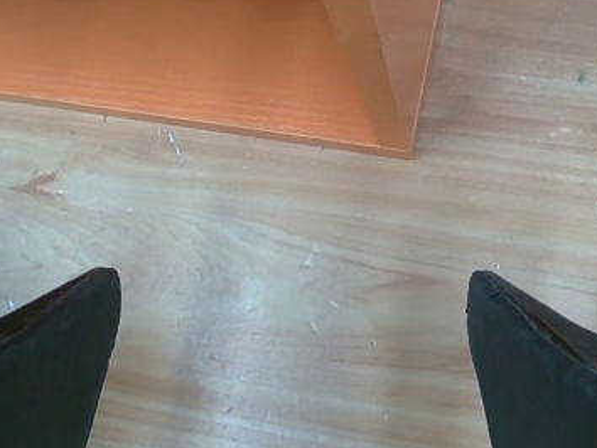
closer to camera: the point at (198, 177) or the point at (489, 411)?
point at (489, 411)

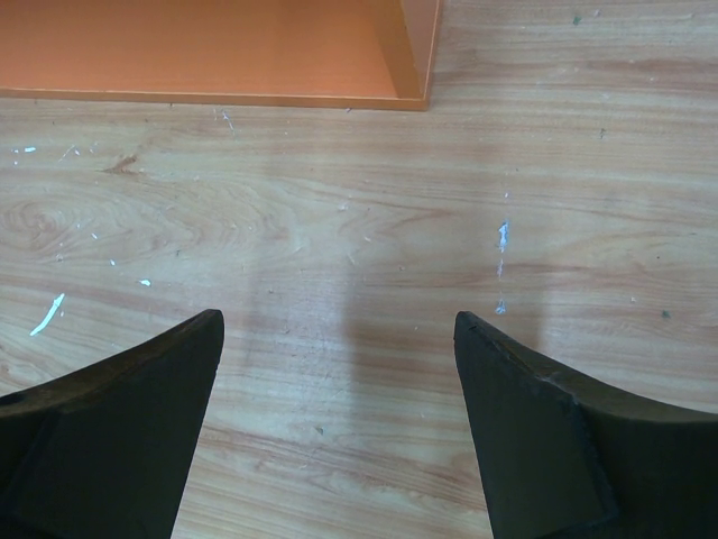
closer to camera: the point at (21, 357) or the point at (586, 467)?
point at (586, 467)

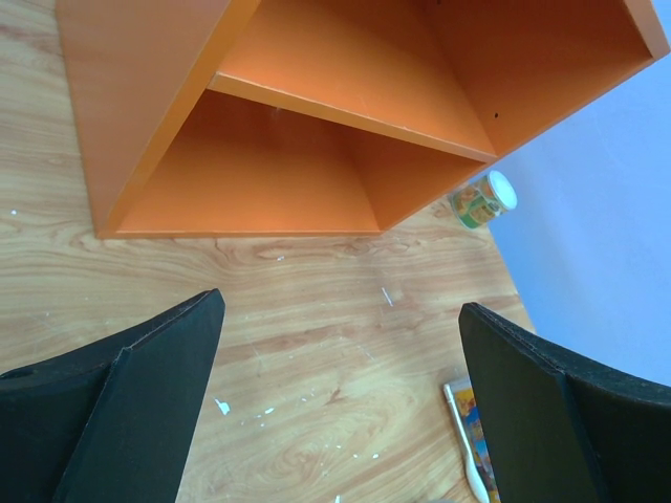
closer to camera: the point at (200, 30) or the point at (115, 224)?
point at (200, 30)

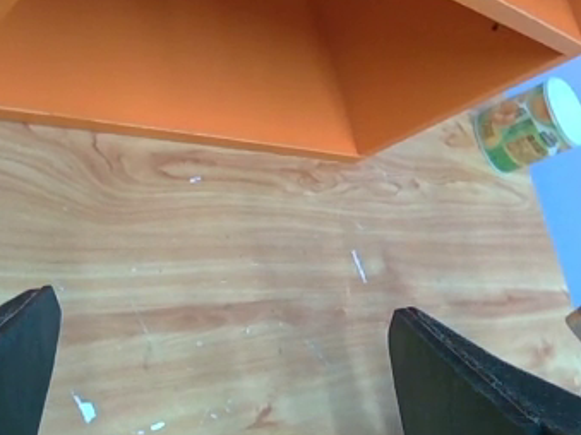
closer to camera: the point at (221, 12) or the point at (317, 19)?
point at (221, 12)

